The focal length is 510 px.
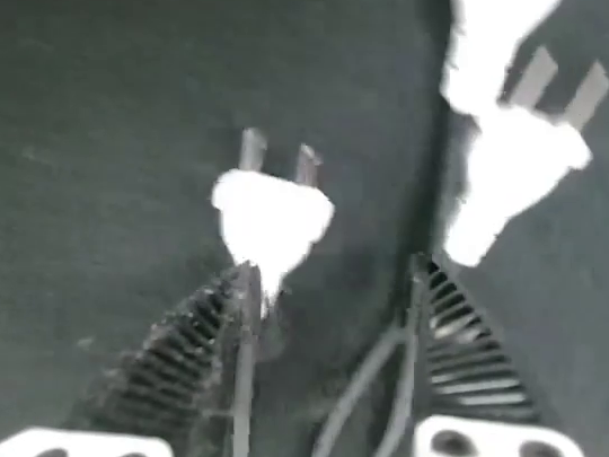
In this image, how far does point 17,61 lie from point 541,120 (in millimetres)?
120

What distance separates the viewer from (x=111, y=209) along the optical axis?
129mm

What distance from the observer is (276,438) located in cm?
17.0

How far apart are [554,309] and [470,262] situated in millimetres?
39

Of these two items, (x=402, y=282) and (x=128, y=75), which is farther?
(x=402, y=282)

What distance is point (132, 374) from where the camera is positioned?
0.302 feet

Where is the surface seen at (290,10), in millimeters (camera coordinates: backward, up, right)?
(-111, 48, -3)

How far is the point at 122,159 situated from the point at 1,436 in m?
0.10

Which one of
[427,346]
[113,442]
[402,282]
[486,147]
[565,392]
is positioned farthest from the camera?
[565,392]

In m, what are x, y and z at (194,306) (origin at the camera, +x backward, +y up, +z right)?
(-0.110, -0.017, -0.024)

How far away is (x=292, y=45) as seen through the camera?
11.4 cm

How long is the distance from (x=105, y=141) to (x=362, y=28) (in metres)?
0.07

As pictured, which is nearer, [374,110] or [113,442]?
[113,442]

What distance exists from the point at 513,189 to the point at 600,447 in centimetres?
12.2

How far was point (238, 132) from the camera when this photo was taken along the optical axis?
0.402ft

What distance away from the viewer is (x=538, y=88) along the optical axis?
0.403 feet

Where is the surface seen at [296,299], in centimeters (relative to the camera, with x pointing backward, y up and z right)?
(-14.6, -2.0, -0.2)

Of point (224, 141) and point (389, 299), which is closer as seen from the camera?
point (224, 141)

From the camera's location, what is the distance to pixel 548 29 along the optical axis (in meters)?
0.12

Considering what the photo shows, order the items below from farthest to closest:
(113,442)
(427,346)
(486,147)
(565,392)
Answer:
(565,392)
(486,147)
(427,346)
(113,442)

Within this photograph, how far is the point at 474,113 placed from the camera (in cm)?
12.1

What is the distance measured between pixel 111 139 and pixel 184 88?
0.02 m

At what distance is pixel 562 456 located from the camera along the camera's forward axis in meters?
0.07
